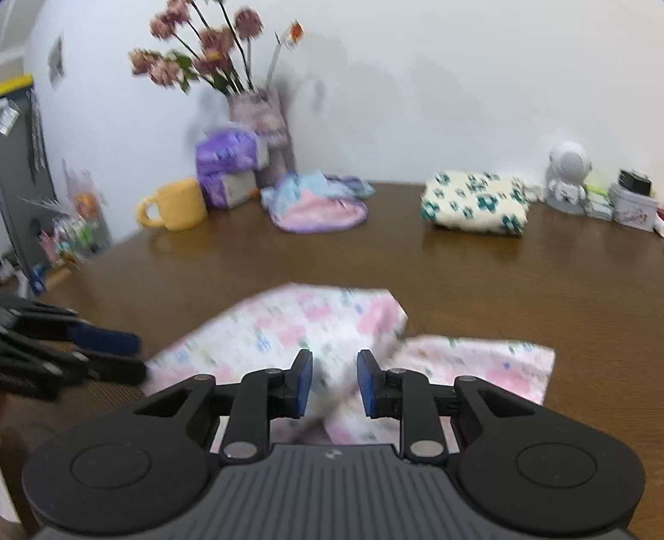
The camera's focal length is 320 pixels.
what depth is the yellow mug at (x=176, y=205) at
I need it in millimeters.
around 544 mm
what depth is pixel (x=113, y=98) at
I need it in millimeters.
around 1013 mm
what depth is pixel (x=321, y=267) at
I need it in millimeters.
around 368 mm
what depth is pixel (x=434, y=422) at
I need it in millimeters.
around 64 mm
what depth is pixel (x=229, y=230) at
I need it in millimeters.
around 514 mm
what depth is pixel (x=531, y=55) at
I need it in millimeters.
around 413 mm
